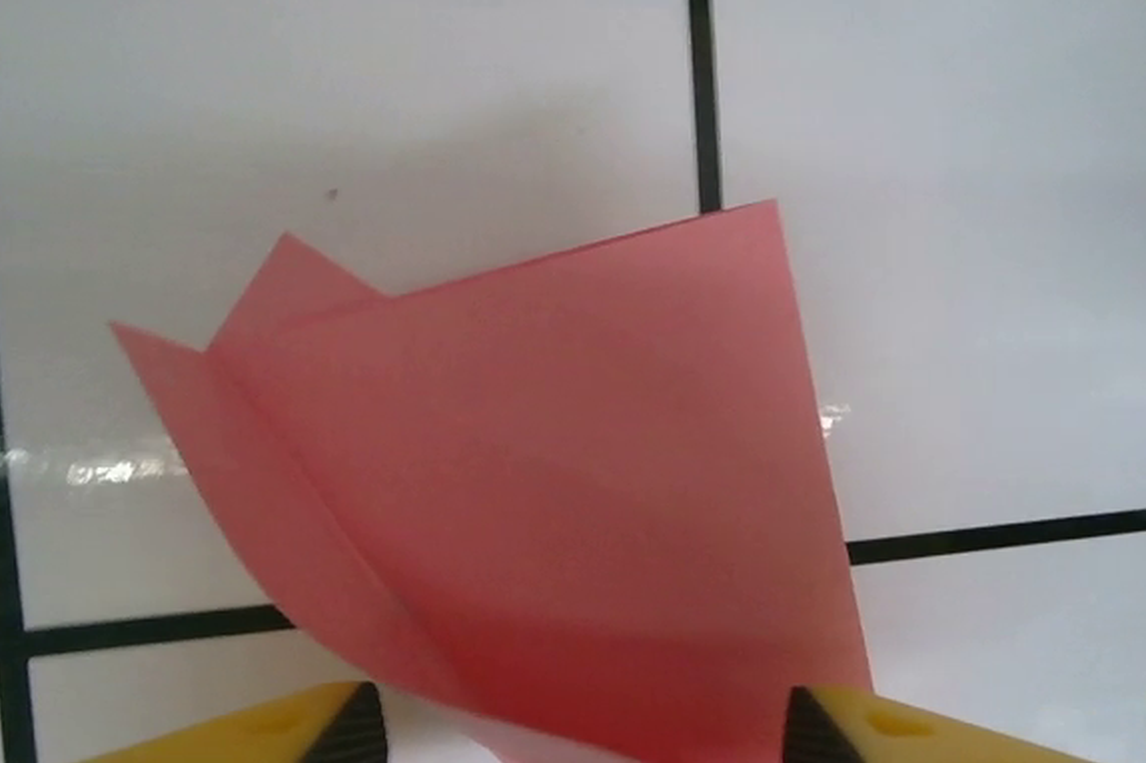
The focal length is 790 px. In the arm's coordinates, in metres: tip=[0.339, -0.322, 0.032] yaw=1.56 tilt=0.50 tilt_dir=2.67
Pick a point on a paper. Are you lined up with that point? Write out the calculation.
Paper: at (530, 486)
Going straight down, the gripper lands at: (548, 664)
Error right in the picture: about -0.003 m
Error up in the picture: about 0.026 m
Picture right, in the arm's axes = (cos(yaw), sin(yaw)) = (cos(1.56), sin(1.56)) = (0.011, 1.000)
Picture up, in the arm's axes = (-sin(yaw), cos(yaw)) = (-1.000, 0.011)
Move = error right * picture right + error up * picture up = -0.003 * (0.011, 1.000) + 0.026 * (-1.000, 0.011) = (-0.026, -0.003) m
Target = tip + move = (0.339, -0.322) + (-0.026, -0.003) = (0.313, -0.325) m
Length of the move = sqrt((-0.026)^2 + (-0.003)^2) = 0.026 m
Lined up (within 0.02 m)? 0.026 >= 0.02, so no
